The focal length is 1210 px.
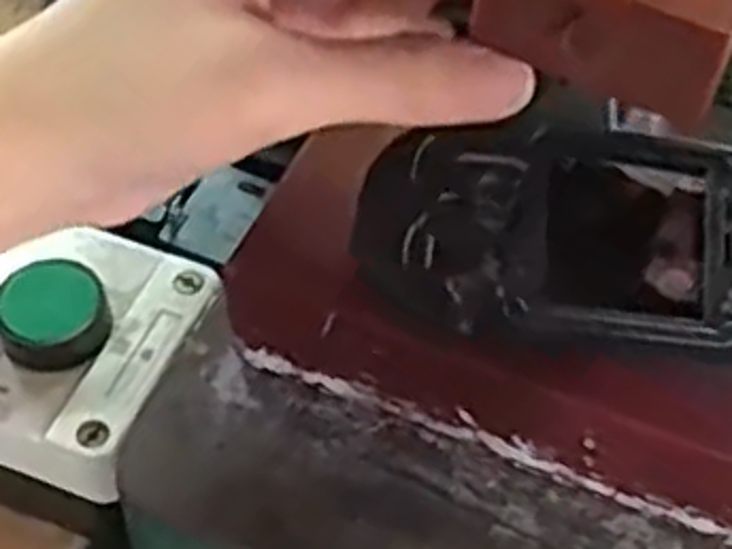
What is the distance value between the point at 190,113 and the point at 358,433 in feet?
0.329

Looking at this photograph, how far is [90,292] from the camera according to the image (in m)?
0.320

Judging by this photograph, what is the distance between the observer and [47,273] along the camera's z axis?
12.63 inches

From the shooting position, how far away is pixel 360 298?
10.84 inches

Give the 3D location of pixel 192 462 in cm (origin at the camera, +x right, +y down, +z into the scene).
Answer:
(-4.2, 4.6, 29.4)

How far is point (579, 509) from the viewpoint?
287 mm

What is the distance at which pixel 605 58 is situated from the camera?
0.646 feet

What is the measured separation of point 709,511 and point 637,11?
0.431 ft

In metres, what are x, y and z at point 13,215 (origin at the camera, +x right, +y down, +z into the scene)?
(-0.072, -0.012, 0.253)

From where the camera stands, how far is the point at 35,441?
0.989ft

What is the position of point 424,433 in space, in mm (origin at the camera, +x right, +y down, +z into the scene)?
(15, 39, 298)

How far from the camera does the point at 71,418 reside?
0.306m

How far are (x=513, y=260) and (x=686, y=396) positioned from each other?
0.050 meters

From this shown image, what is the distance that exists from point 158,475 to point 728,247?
0.145 metres

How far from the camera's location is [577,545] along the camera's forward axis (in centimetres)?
28.1

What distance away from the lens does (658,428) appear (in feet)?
0.879
